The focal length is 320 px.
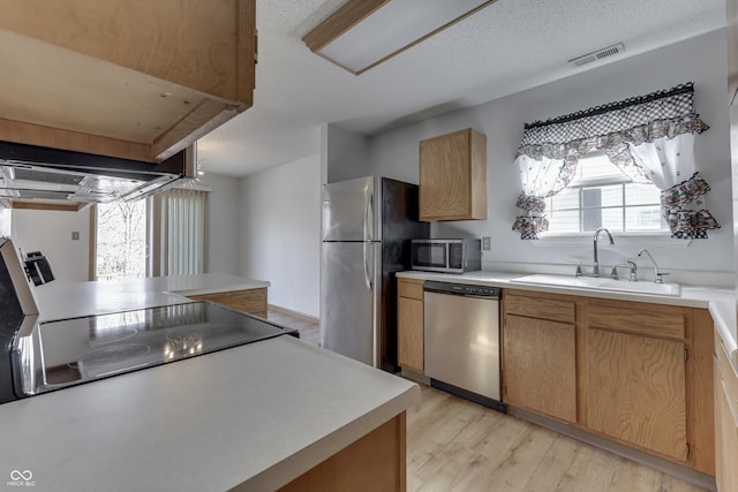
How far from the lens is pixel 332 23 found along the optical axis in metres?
1.80

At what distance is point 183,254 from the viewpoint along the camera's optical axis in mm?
5473

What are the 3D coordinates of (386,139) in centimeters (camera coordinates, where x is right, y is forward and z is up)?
(21, 370, 122)

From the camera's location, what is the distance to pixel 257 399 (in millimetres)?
610

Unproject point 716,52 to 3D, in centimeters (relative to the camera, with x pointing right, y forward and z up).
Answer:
(206, 190, 115)

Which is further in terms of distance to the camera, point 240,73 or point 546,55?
point 546,55

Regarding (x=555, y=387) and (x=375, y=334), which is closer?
(x=555, y=387)

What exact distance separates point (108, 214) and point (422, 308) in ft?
16.7

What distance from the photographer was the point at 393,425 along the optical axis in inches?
26.1

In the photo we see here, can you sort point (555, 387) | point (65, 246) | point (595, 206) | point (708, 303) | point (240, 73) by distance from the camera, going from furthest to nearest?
point (65, 246), point (595, 206), point (555, 387), point (708, 303), point (240, 73)

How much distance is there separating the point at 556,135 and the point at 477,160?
1.95 feet

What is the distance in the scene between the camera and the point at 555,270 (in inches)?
98.0

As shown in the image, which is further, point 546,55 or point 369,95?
point 369,95

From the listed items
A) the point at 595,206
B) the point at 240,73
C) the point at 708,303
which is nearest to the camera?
the point at 240,73

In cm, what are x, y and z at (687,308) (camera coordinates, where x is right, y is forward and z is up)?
(155, 156, -30)

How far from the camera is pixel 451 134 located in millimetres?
2779

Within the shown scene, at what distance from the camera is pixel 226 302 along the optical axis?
215 cm

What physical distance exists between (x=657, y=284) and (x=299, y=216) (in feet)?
13.6

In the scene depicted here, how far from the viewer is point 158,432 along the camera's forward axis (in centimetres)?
50

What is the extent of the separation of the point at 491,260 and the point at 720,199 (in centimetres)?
143

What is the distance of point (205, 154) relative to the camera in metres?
4.55

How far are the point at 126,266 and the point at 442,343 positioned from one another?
17.0 feet

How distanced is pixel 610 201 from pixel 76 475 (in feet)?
9.67
